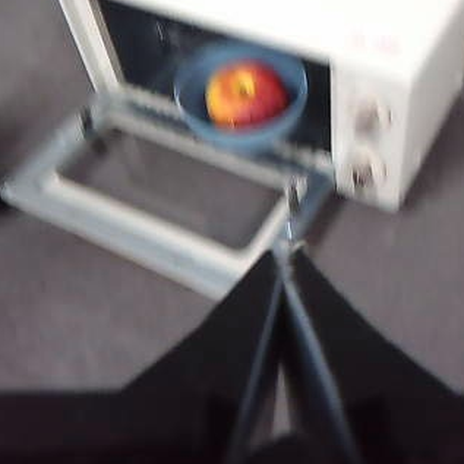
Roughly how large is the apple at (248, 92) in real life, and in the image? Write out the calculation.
Real size ≈ 6.9 cm
Edge pixels: (206, 107), (281, 82)
Size in the image = √((281 − 206)² + (107 − 82)²) = 79 px
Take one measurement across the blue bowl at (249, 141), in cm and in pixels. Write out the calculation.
Real size ≈ 12.0 cm
Edge pixels: (174, 80), (302, 112)
Size in the image = √((302 − 174)² + (112 − 80)²) = 132 px
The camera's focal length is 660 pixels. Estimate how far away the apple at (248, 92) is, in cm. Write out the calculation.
Depth = focal length × real size / size in the image = 660 × 6.9 / 79 = 57.6 cm
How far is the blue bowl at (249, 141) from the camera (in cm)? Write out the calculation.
Depth = focal length × real size / size in the image = 660 × 12.0 / 132 = 60.0 cm
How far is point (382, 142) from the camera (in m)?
0.554
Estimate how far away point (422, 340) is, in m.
0.569
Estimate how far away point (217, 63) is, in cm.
60.8
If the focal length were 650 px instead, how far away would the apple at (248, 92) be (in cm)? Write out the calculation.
Depth = focal length × real size / size in the image = 650 × 6.9 / 79 = 56.8 cm
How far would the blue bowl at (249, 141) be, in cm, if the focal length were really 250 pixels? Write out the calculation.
Depth = focal length × real size / size in the image = 250 × 12.0 / 132 = 22.7 cm
